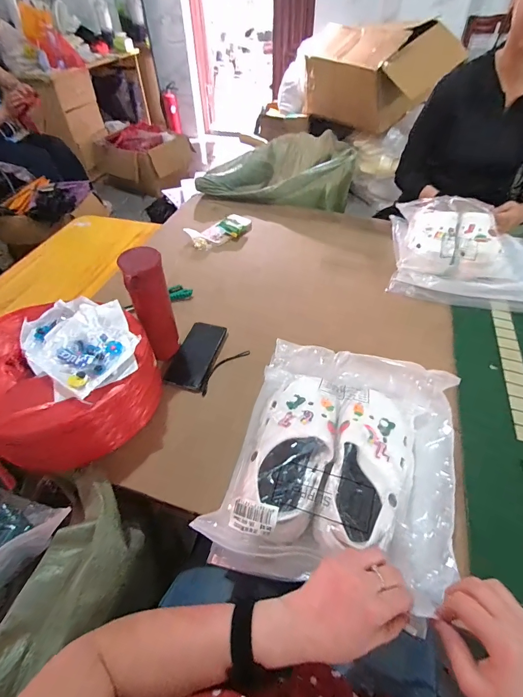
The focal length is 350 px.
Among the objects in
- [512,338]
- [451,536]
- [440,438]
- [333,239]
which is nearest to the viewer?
[451,536]

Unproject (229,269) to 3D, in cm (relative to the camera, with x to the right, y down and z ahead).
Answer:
(-8.4, -21.0, 91.9)

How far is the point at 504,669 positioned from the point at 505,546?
211 mm

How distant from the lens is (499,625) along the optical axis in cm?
31.7

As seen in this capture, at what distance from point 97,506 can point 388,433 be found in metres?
0.426

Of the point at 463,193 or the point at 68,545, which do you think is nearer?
the point at 68,545

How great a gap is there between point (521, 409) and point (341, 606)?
490mm

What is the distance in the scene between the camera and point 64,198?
1825mm

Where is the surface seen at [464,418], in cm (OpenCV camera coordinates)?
(35.4, 12.3, 60.4)

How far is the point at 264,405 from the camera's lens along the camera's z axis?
1.853 ft

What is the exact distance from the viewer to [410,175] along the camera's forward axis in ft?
4.005

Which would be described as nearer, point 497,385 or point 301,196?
point 497,385

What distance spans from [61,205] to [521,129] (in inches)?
78.10

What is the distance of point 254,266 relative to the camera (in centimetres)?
92.6

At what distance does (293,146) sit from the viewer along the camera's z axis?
133.8cm

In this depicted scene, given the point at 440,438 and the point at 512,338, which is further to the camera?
the point at 512,338

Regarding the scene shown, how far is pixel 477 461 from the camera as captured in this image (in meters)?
0.547

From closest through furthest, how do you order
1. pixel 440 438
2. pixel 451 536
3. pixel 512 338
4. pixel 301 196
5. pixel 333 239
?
1. pixel 451 536
2. pixel 440 438
3. pixel 512 338
4. pixel 333 239
5. pixel 301 196

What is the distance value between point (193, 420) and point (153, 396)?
0.080 meters

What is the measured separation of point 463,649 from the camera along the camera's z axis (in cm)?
33.0

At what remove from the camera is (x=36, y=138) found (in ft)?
7.199

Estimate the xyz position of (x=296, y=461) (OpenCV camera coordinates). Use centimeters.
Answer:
(4.5, 14.3, 43.8)

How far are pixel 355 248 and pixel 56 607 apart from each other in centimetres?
99.8
